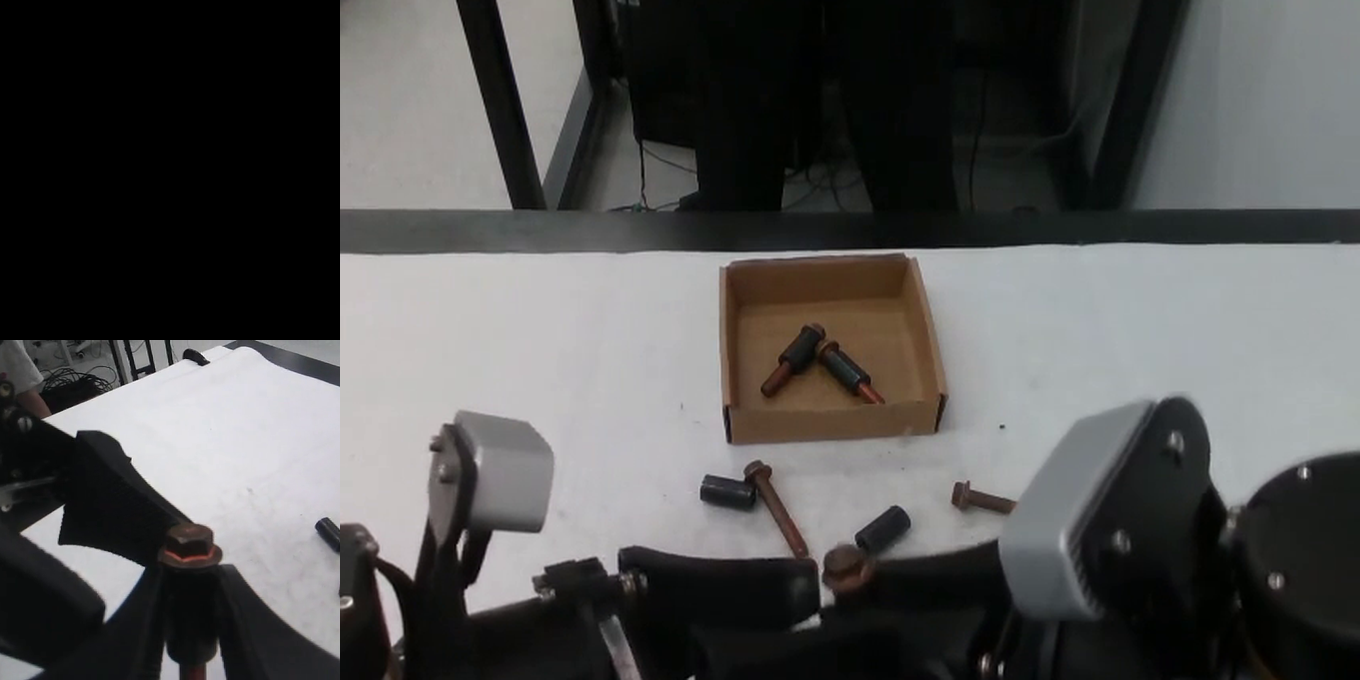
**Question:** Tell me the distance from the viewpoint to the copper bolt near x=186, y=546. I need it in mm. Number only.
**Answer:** 105

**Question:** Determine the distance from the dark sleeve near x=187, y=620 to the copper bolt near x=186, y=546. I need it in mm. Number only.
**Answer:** 23

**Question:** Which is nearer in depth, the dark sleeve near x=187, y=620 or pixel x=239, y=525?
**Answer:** dark sleeve near x=187, y=620

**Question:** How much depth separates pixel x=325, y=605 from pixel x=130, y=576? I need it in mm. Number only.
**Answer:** 61

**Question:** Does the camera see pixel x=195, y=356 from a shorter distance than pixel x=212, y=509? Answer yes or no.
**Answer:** No

